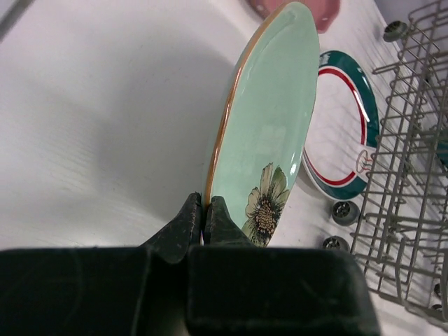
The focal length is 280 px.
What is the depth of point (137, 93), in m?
0.226
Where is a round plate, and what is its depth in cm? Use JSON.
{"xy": [344, 129], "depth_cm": 39.9}
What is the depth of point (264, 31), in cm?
15.0
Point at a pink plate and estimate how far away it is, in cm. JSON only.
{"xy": [323, 12], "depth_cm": 36.0}
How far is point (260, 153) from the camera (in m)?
0.217
